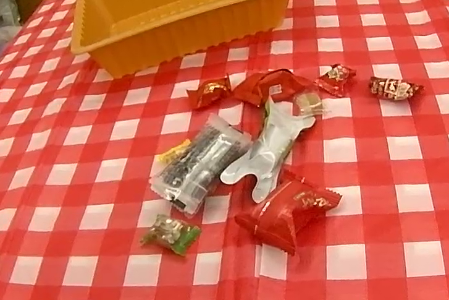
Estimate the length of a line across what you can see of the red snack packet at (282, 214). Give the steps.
Actual size ≈ 5.7 cm
Edge pixels: (260, 240), (310, 183)
Size in the image = √((310 - 260)² + (240 - 183)²) = 76 px
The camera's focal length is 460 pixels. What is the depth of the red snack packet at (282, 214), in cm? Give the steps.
Depth = focal length · actual size / size in the image = 460 · 5.7 / 76 = 34.5 cm
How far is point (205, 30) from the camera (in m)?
0.50
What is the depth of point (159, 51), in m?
0.51
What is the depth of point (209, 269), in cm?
33.9
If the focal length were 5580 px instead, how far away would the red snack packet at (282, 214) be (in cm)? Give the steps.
Depth = focal length · actual size / size in the image = 5580 · 5.7 / 76 = 418.5 cm
